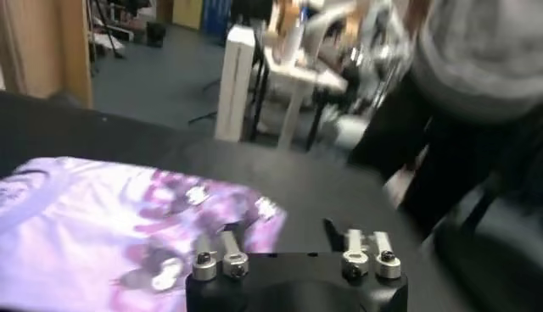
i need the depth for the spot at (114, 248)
Depth: 0.26m.
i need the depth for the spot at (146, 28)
Depth: 4.54m.
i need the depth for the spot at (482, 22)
Depth: 0.71m.
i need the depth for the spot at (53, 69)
Depth: 1.96m.
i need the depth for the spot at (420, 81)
Depth: 0.84m.
